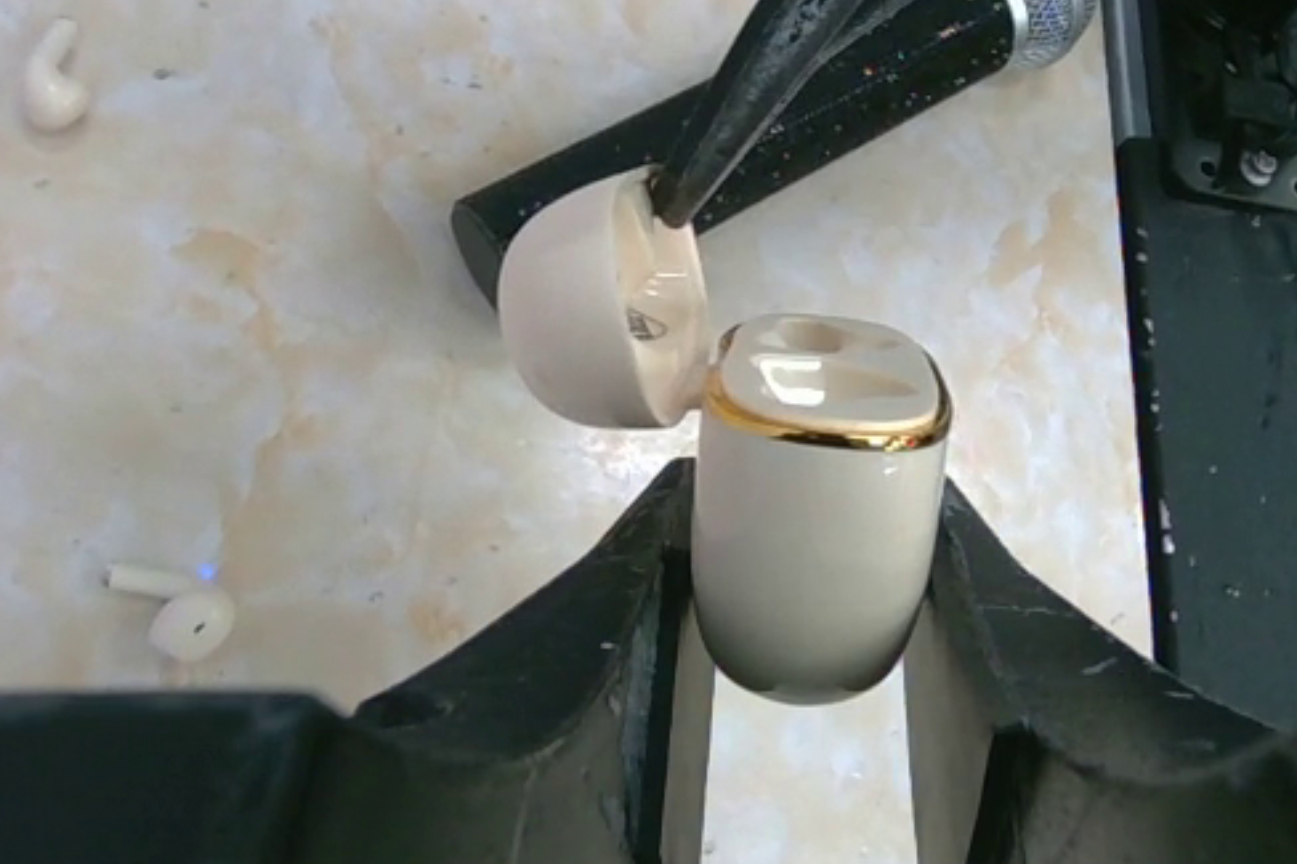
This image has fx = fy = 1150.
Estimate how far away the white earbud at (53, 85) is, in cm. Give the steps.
Real size ≈ 2.5 cm
Endpoints: (44, 38), (62, 130)
Apparent size = sqrt((62 - 44)^2 + (130 - 38)^2) = 94 px
Depth = focal length * real size / apparent size = 1150 * 2.5 / 94 = 30.6 cm
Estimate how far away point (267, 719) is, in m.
0.036
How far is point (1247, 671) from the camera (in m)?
0.352
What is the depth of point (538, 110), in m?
0.349
